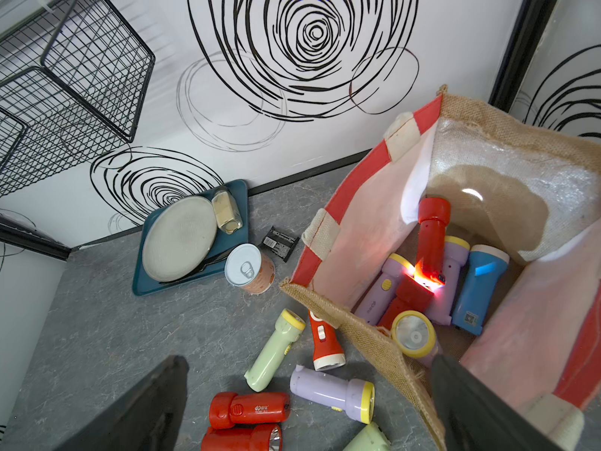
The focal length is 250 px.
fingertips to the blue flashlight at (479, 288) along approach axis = 215 millimeters
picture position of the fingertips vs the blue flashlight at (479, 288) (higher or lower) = lower
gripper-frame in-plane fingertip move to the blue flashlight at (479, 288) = right: 234 millimeters, down: 143 millimeters
